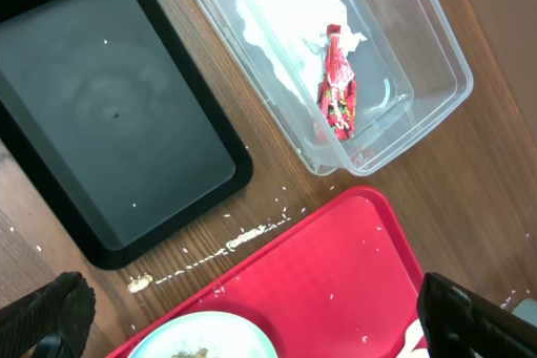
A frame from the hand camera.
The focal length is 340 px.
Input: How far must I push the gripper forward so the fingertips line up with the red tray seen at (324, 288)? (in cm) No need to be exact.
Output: Looks like 25 centimetres.
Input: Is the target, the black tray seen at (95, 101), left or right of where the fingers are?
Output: Left, that's it.
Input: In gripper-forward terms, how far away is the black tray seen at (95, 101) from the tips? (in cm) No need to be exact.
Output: 28 centimetres forward.
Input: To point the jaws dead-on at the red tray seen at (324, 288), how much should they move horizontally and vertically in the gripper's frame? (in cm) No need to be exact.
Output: It's 9 centimetres right and 25 centimetres down in the gripper's frame.
